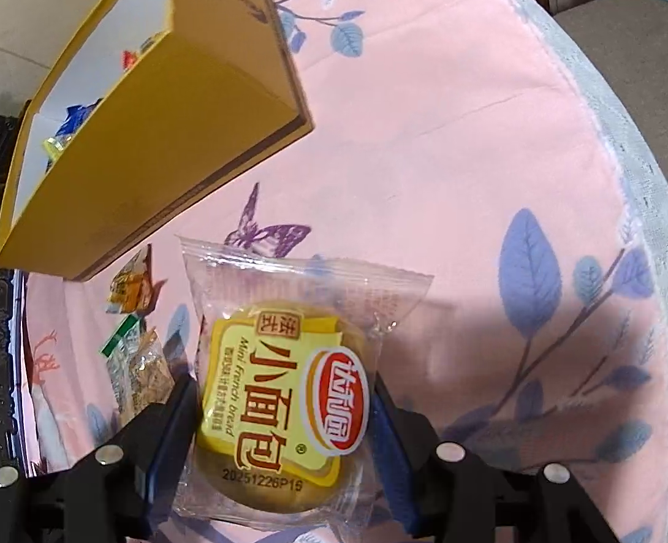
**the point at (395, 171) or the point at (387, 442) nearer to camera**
the point at (387, 442)

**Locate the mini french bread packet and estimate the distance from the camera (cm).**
(285, 399), 9.3 cm

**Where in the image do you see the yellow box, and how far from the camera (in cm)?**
(162, 143), 20.5 cm

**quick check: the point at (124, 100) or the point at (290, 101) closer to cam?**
the point at (124, 100)

